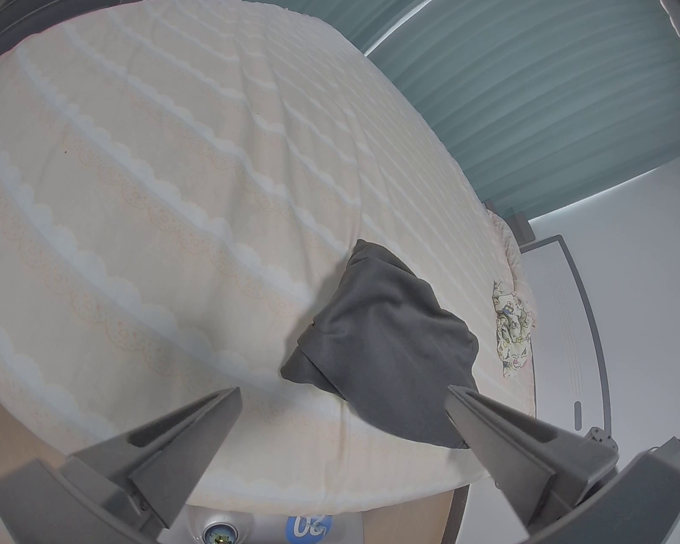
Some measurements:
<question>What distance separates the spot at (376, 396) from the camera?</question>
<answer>0.173 meters.</answer>
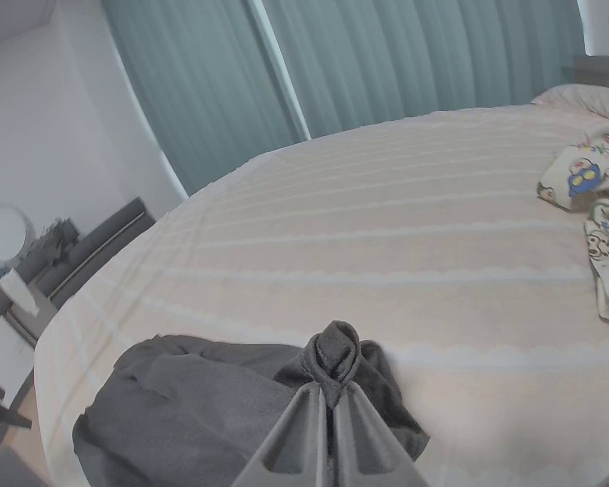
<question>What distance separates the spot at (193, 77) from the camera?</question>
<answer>1.572 meters.</answer>
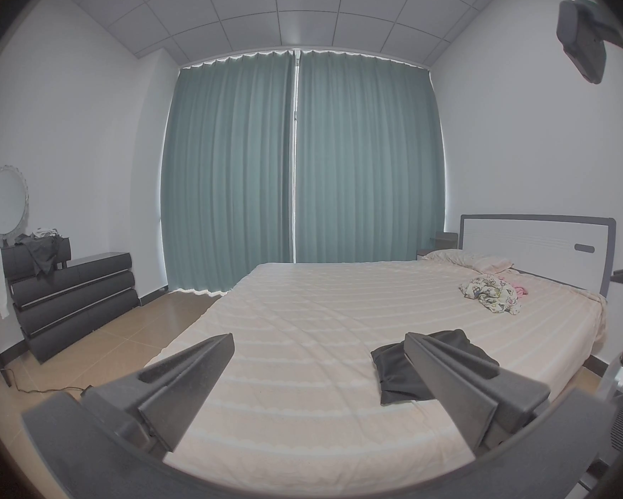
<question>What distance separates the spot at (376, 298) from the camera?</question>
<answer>0.827 meters.</answer>
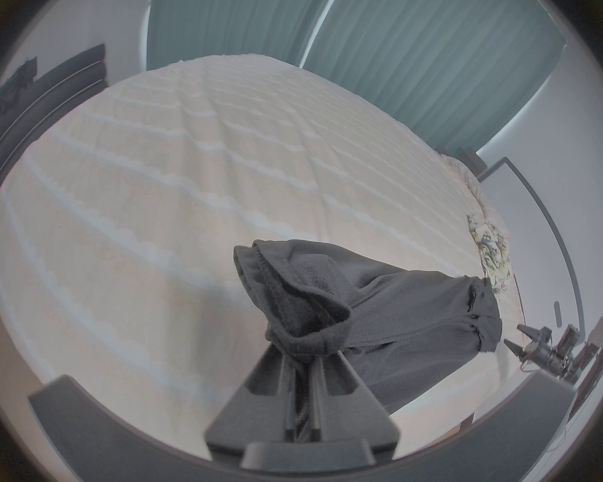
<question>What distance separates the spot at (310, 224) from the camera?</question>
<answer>0.189 meters.</answer>
